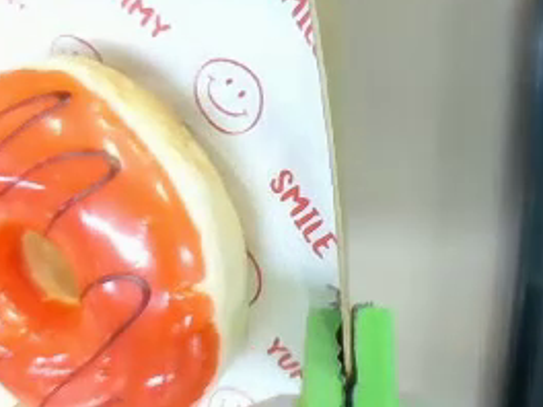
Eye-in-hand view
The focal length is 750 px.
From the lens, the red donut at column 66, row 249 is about 6.4 inches away.
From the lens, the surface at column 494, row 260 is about 13.8 inches away.
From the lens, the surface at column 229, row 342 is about 6.8 inches away.
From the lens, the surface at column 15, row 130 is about 6.4 inches away.
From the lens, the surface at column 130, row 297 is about 6.3 inches away.
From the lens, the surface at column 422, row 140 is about 13.4 inches away.
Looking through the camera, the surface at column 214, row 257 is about 6.3 inches away.
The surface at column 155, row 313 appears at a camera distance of 6.3 inches.
